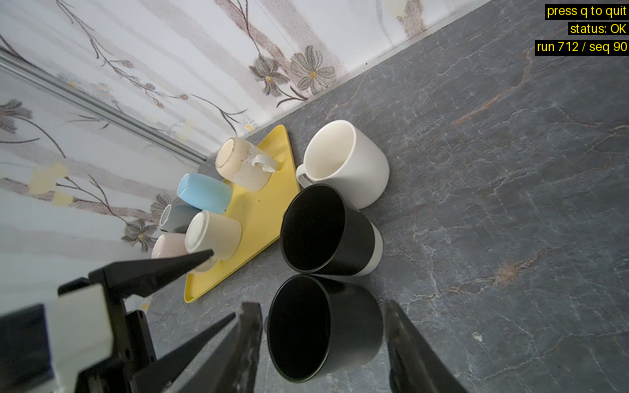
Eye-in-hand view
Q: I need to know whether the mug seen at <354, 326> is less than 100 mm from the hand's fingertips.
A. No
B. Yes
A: A.
